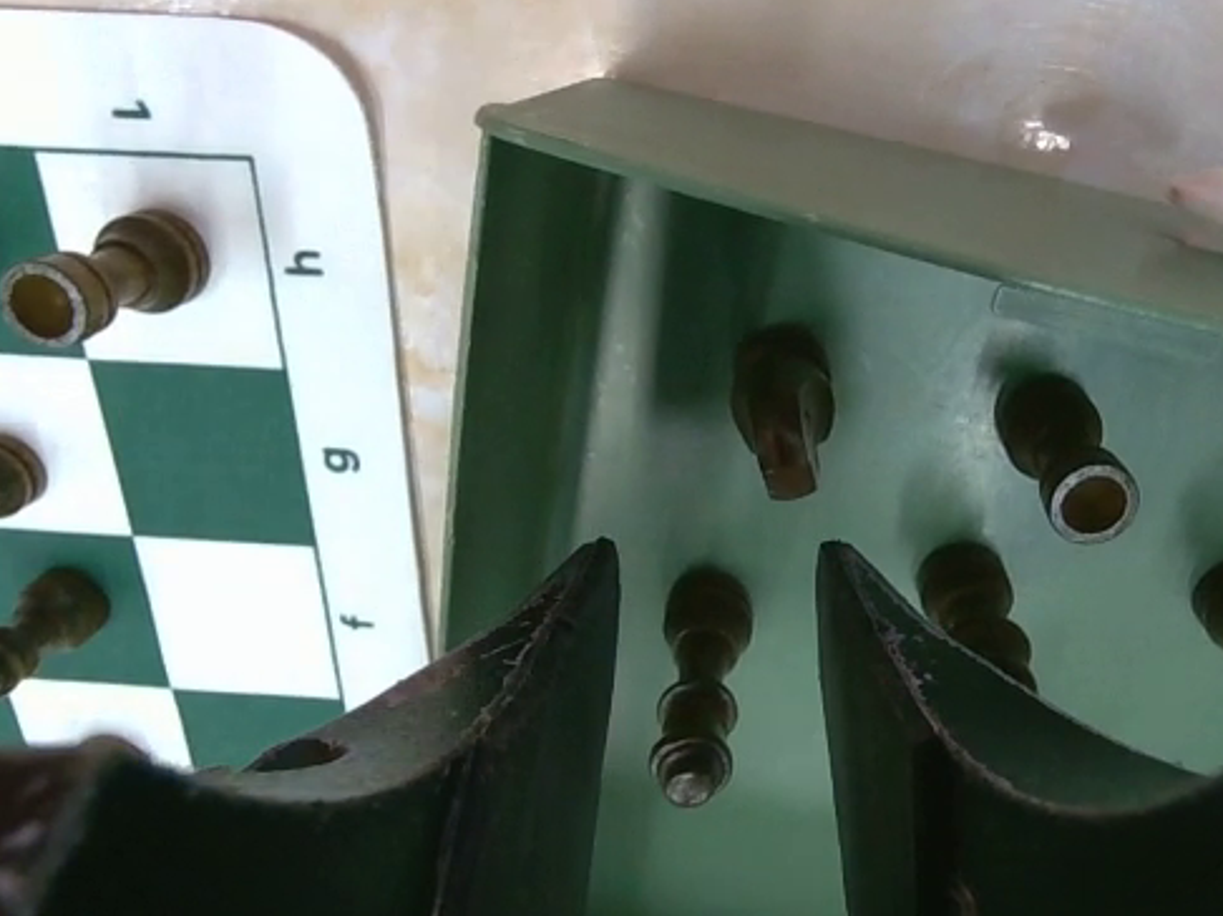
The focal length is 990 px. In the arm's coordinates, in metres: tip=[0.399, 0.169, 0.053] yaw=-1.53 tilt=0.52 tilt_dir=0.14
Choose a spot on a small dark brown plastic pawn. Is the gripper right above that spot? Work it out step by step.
Small dark brown plastic pawn: at (705, 612)
Spot straight below the gripper: (730, 474)
Gap right in the image ≈ -0.004 m
Gap up in the image ≈ -0.024 m
Image right, in the arm's axes = (cos(yaw), sin(yaw)) = (cos(-1.53), sin(-1.53)) = (0.041, -0.999)
Image up, in the arm's axes = (-sin(yaw), cos(yaw)) = (0.999, 0.041)
Move = gap right × image right + gap up × image up = -0.004 × (0.041, -0.999) + (-0.024) × (0.999, 0.041) = (-0.024, 0.003) m
New position = tip + move = (0.399, 0.169) + (-0.024, 0.003) = (0.375, 0.172) m
Length of the move = √((-0.024)² + 0.003²) = 0.024 m
Lined up (within 0.02 m)? 0.024 ≥ 0.02, so no
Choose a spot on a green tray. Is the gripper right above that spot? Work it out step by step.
Green tray: at (655, 227)
Spot straight below the gripper: (730, 474)
Gap right in the image ≈ -0.013 m
Gap up in the image ≈ 0.046 m
Image right, in the arm's axes = (cos(yaw), sin(yaw)) = (cos(-1.53), sin(-1.53)) = (0.041, -0.999)
Image up, in the arm's axes = (-sin(yaw), cos(yaw)) = (0.999, 0.041)
Move = gap right × image right + gap up × image up = -0.013 × (0.041, -0.999) + 0.046 × (0.999, 0.041) = (0.045, 0.015) m
New position = tip + move = (0.399, 0.169) + (0.045, 0.015) = (0.444, 0.184) m
Length of the move = √(0.045² + 0.015²) = 0.047 m
Lined up (within 0.02 m)? 0.047 ≥ 0.02, so no
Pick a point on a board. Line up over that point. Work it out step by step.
Board: at (220, 441)
Spot straight below the gripper: (730, 474)
Gap right in the image ≈ -0.096 m
Gap up in the image ≈ 0.004 m
Image right, in the arm's axes = (cos(yaw), sin(yaw)) = (cos(-1.53), sin(-1.53)) = (0.041, -0.999)
Image up, in the arm's axes = (-sin(yaw), cos(yaw)) = (0.999, 0.041)
Move = gap right × image right + gap up × image up = -0.096 × (0.041, -0.999) + 0.004 × (0.999, 0.041) = (0.000, 0.096) m
New position = tip + move = (0.399, 0.169) + (0.000, 0.096) = (0.399, 0.265) m
Length of the move = √(0.000² + 0.096²) = 0.096 m
Already lined up (within 0.02 m)? 0.096 ≥ 0.02, so no
